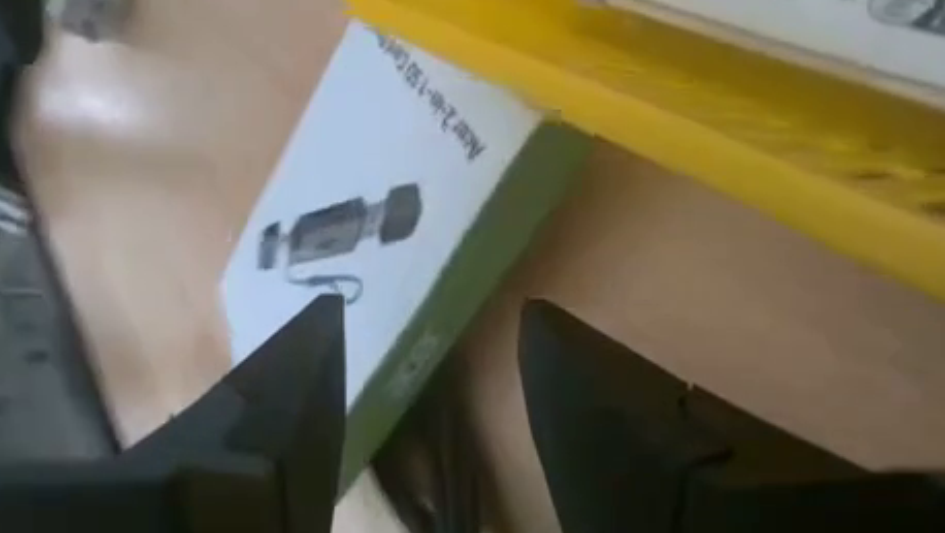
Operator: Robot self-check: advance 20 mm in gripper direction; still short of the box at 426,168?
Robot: Yes.
